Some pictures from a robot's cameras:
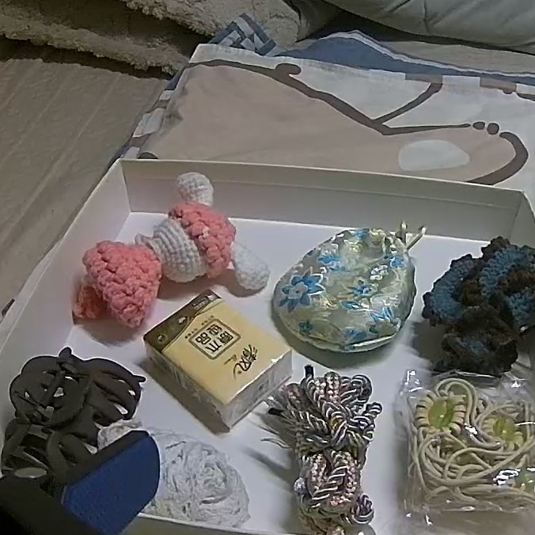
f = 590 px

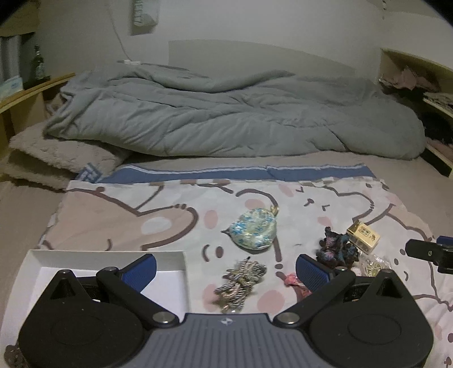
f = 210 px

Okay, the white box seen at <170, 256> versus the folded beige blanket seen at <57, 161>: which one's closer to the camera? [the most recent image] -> The white box sits closer.
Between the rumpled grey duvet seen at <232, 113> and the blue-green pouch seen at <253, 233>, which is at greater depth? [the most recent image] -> The more distant is the rumpled grey duvet.
